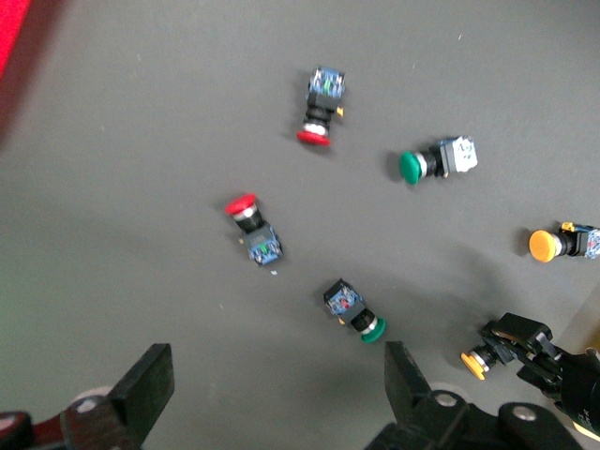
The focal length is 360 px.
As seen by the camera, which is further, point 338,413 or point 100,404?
point 338,413

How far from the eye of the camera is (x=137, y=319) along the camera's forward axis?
45.4 cm

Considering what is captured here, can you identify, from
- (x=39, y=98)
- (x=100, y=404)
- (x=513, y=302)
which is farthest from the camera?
(x=513, y=302)

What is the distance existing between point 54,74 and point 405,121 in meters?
0.386

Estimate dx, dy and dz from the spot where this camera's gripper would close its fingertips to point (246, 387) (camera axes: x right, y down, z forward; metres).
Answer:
(-0.066, 0.150, 0.320)

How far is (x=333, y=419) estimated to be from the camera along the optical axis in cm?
50.3

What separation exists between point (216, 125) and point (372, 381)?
38.6cm

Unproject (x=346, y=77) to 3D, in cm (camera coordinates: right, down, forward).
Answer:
(4.8, -16.8, 40.1)

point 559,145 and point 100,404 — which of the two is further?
point 559,145

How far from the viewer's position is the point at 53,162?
40.5 centimetres

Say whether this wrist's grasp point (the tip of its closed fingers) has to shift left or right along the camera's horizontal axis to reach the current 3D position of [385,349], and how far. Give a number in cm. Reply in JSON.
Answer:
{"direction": "right", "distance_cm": 4.3}

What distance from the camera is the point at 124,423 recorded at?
11.0 centimetres

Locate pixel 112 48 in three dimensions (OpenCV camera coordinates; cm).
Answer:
(-20.2, -19.2, 38.2)

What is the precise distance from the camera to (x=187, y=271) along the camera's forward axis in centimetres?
44.3

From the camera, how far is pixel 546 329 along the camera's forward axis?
384 millimetres

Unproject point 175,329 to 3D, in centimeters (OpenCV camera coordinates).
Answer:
(-16.1, 12.8, 45.9)

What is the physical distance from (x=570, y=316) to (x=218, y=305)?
469mm

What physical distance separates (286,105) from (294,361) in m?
0.321

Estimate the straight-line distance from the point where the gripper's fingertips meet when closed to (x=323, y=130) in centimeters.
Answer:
27.8

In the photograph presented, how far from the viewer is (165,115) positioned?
15.76 inches

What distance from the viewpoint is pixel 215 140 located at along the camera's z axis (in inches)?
16.12

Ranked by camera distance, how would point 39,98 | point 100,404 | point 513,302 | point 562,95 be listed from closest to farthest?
1. point 100,404
2. point 39,98
3. point 562,95
4. point 513,302

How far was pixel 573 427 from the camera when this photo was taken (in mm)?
512

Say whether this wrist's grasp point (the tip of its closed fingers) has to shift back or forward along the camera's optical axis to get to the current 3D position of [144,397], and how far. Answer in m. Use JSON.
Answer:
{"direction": "back", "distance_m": 0.040}

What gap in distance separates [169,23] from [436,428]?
430 mm

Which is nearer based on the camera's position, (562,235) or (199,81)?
(199,81)

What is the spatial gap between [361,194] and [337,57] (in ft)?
0.506
